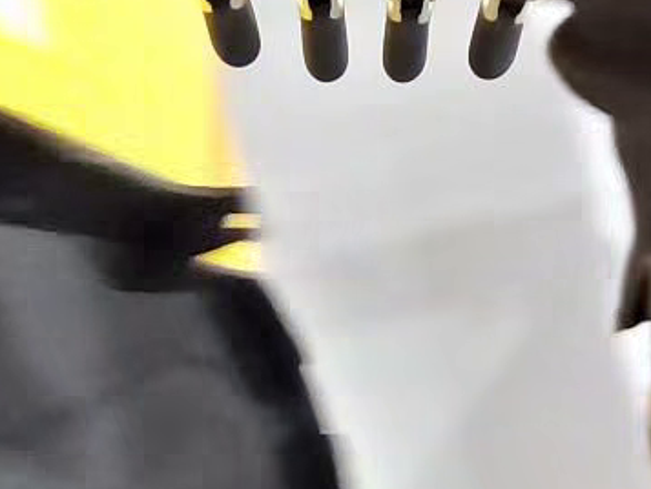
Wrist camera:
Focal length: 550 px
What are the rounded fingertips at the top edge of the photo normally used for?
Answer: They are normally used for gripping and holding objects.
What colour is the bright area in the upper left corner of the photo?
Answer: Bright yellow
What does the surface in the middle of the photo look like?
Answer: It is a plain, pale, smooth-looking surface that appears blurry.
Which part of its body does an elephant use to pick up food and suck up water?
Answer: An elephant uses its trunk.
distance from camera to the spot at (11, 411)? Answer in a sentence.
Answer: Relative to the camera, the spot at (11, 411) sits at a depth of 126 millimetres.
